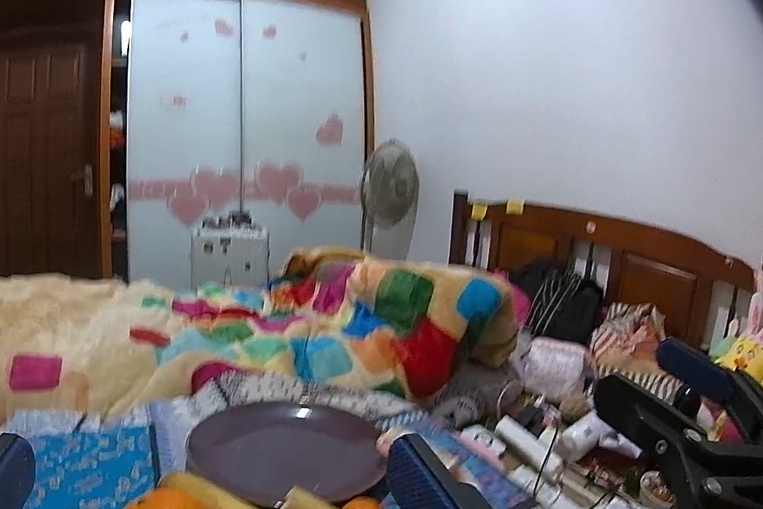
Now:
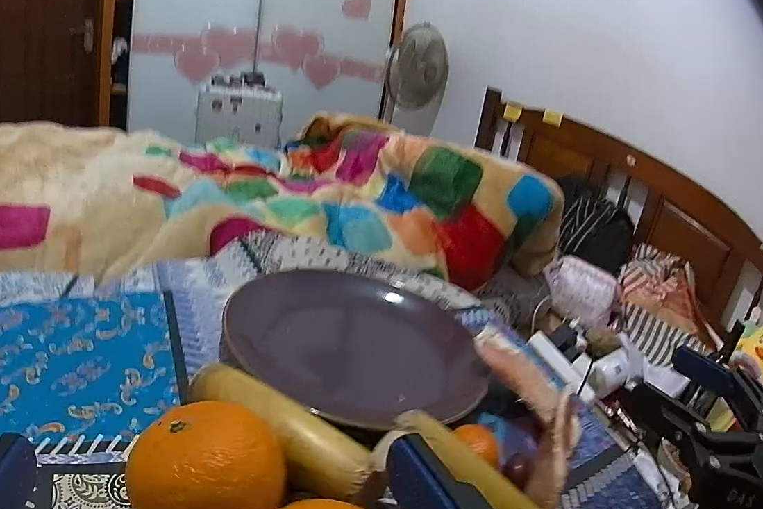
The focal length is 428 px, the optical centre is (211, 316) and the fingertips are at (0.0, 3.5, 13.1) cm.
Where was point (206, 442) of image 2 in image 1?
[156, 507]
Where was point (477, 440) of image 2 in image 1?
out of view
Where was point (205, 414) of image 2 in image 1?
[159, 494]
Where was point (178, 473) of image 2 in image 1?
out of view
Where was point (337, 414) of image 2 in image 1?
[257, 498]
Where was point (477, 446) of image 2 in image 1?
out of view
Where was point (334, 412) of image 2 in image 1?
[256, 497]
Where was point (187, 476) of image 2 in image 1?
out of view
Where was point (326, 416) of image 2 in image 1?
[248, 499]
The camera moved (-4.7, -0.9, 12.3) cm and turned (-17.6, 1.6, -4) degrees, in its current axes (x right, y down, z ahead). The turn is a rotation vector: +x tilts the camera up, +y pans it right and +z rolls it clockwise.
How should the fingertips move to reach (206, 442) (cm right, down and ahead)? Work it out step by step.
In image 1: (156, 507)
Lens distortion: too large to triangulate
Depth ≈ 15.6 cm
Right of the camera = (x - centre x) · depth / focal length = (206 - 211) · 15.6 / 428 = -0.2 cm
Down from the camera = (y - centre y) · depth / focal length = (442 - 316) · 15.6 / 428 = 4.6 cm
Offset = (right, down, depth) - fingertips = (-0.2, 4.6, 15.6) - (0.0, 3.5, 13.1) = (-0.2, 1.1, 2.5) cm
Is that point where the fingertips would close? no
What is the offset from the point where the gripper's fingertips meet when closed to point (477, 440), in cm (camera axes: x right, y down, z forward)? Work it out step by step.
In image 1: out of view, so can't triangulate
Depth ≈ 18.7 cm
Right of the camera ≈ 14.0 cm
Down from the camera ≈ 6.6 cm
Offset = (right, down, depth) - fingertips = (14.0, 6.6, 18.7) - (0.0, 3.5, 13.1) = (14.0, 3.1, 5.6) cm
Is that point where the fingertips would close? no
